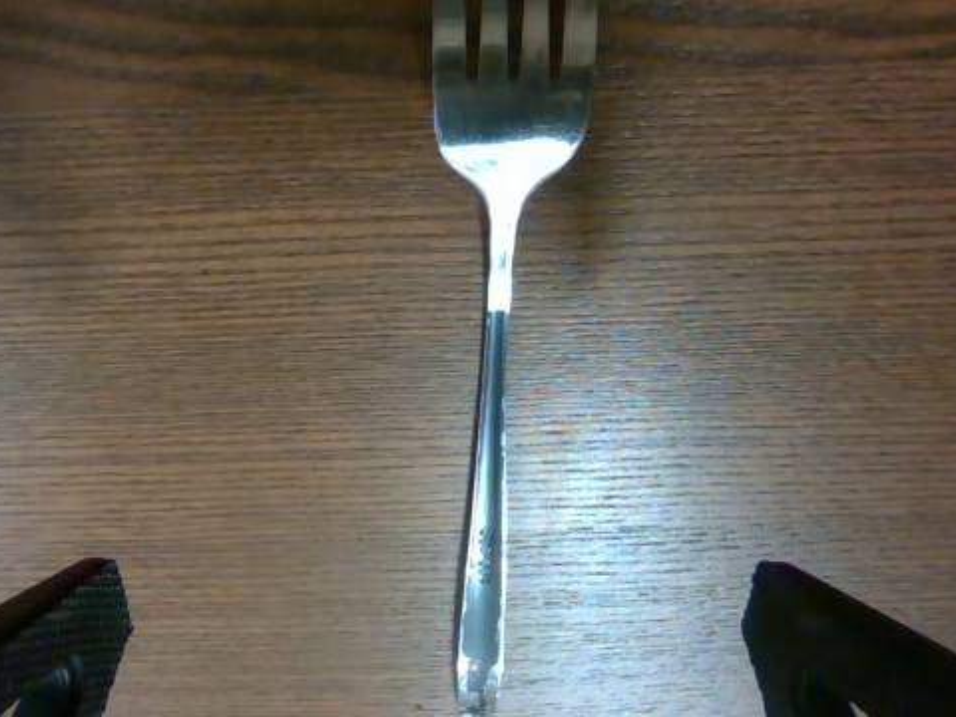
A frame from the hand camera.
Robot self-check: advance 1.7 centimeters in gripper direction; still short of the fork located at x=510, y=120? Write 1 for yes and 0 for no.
1

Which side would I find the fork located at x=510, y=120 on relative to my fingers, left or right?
right

